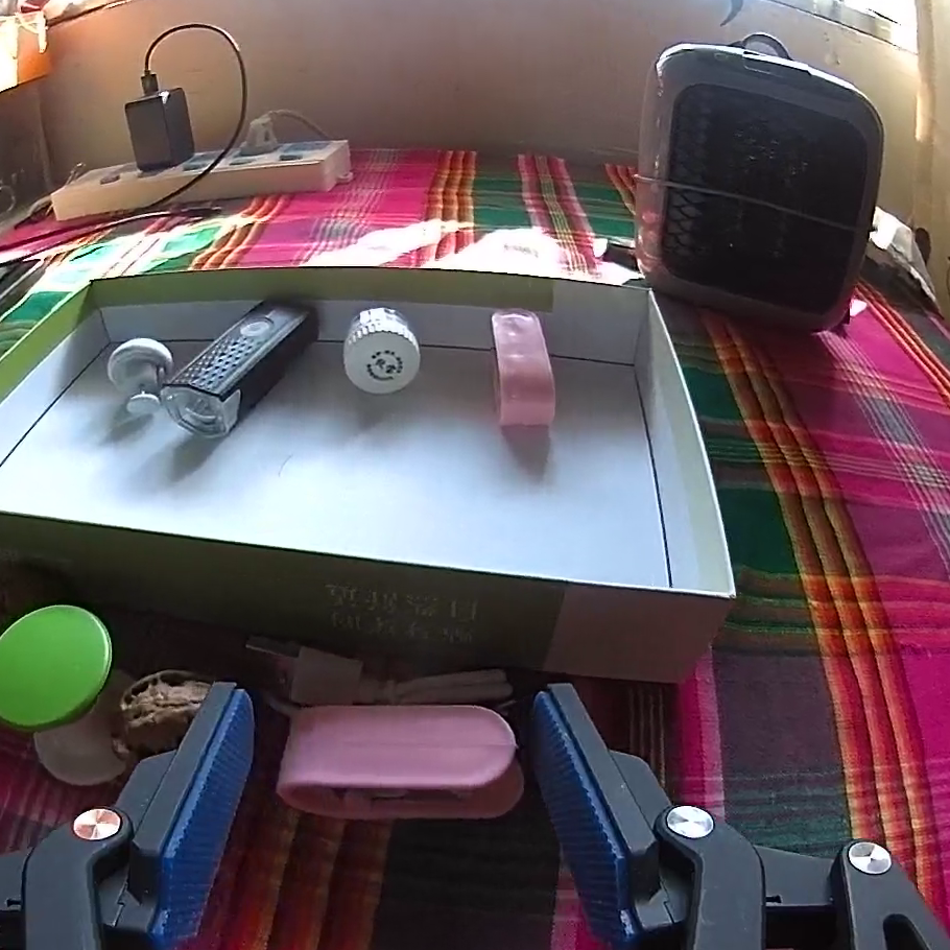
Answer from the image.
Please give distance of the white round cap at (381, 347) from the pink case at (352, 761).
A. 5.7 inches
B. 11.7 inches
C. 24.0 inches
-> A.
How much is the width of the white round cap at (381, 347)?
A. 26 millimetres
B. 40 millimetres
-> A.
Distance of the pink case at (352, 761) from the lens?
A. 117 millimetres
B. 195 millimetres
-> A.
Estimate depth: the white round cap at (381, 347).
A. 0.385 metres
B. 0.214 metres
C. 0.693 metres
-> B.
